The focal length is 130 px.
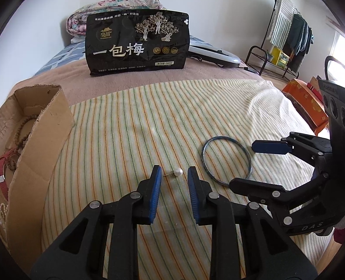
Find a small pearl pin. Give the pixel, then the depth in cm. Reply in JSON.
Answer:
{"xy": [178, 172], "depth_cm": 13.3}

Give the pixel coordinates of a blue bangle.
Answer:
(226, 159)

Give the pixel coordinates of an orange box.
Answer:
(305, 105)

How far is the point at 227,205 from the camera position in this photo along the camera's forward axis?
68 millimetres

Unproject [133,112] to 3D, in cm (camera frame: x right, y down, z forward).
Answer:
(-5.4, -3.9, 18.3)

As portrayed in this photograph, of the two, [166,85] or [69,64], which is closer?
[166,85]

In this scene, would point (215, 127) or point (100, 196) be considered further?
point (215, 127)

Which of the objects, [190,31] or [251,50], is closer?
[190,31]

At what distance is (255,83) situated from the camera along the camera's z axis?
0.33 meters

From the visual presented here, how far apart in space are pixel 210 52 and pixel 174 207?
41.1 centimetres

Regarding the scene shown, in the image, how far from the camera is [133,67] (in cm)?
25.9

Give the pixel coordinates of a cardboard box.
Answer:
(40,137)

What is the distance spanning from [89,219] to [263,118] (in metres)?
0.30

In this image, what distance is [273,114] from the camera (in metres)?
0.24

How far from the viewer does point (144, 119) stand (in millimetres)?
177

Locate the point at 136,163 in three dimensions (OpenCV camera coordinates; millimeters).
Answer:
(-38, 25, 138)

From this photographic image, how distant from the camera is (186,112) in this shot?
197mm

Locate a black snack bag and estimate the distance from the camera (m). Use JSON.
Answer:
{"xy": [138, 42], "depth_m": 0.228}

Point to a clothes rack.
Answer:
[284,40]

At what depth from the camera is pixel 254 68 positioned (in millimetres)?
1459

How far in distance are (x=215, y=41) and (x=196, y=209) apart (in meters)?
1.97

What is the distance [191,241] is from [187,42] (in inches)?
14.09

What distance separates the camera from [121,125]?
0.544ft
